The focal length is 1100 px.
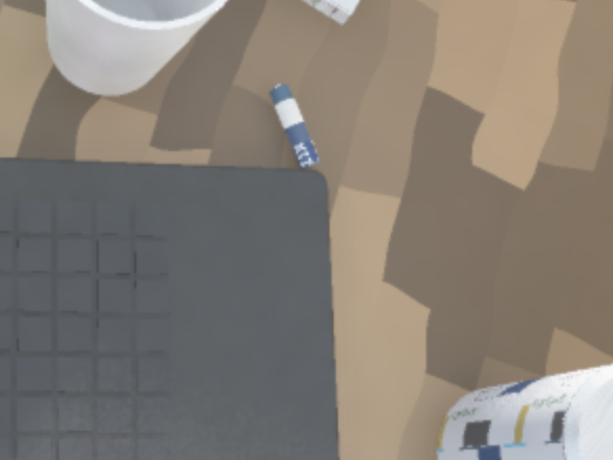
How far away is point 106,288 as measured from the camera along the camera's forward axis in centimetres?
52.0

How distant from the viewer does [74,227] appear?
0.52m

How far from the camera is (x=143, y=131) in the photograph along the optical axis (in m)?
0.56

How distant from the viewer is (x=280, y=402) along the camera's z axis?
536mm
